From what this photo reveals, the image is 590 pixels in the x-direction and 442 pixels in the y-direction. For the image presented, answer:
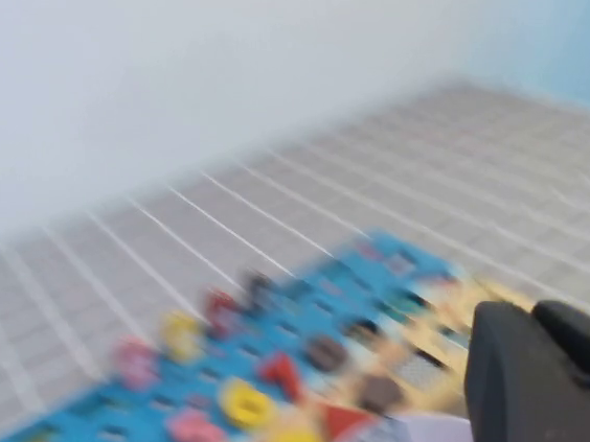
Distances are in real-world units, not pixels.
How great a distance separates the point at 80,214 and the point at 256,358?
32.5cm

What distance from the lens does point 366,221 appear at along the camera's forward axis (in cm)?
65.4

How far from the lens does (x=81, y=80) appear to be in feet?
2.123

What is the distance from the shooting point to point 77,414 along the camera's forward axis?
0.442 meters

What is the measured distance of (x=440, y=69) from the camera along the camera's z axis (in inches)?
38.36

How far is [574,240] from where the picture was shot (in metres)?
0.601

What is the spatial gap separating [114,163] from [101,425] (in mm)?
347

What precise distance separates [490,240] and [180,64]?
38.1 centimetres

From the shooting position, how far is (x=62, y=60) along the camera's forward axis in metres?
0.628

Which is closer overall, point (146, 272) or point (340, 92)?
point (146, 272)

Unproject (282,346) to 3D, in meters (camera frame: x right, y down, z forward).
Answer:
(-0.009, 0.095, 0.482)

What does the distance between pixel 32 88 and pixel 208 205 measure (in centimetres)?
21.4

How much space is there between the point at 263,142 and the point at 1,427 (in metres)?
0.475

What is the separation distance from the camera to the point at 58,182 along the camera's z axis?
673 mm

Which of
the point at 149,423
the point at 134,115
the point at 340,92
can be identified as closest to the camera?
the point at 149,423

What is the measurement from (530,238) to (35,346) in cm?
45.1

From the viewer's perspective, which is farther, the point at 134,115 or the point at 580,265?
the point at 134,115

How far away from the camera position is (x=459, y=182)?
71.6 cm

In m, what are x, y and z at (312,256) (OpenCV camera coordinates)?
(0.016, 0.033, 0.597)

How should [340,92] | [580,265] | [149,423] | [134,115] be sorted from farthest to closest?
[340,92]
[134,115]
[580,265]
[149,423]

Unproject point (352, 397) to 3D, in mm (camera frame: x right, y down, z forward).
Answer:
(38, 119, 430)

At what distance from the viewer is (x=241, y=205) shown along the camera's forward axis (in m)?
0.704
